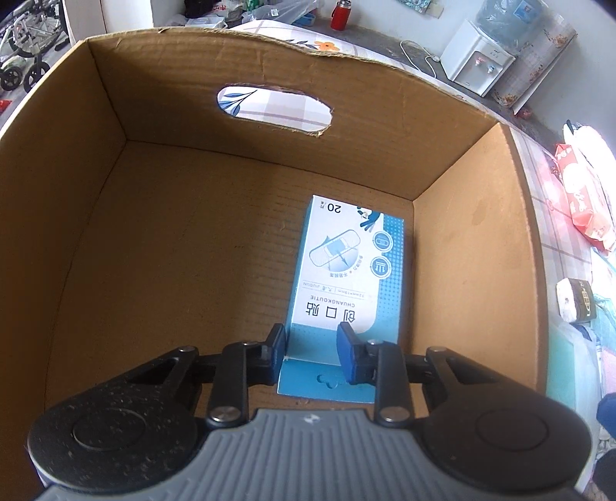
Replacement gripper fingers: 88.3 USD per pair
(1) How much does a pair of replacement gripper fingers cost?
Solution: 88.3 USD
(2) How far is the spot at (364, 434) from me, looking through this camera?
Solution: As far as I can tell, the spot at (364, 434) is 5.4 centimetres from the camera.
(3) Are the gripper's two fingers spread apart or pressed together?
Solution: Spread apart
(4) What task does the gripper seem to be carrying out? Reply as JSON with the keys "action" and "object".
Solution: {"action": "picking up or placing", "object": "blue and white box of bandages"}
(5) What's the depth of the spot at (235, 264) in this frame?
Solution: The camera depth at the spot at (235, 264) is 18.9 centimetres.
(6) the spot at (301, 26) further from lens than the open cardboard box at (154, 239)
True or false?
Solution: true
(7) Estimate how far from the lens the spot at (104, 293) is.
Solution: The distance from the camera to the spot at (104, 293) comes out to 16.3 centimetres.
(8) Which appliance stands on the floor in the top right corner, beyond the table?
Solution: A water dispenser
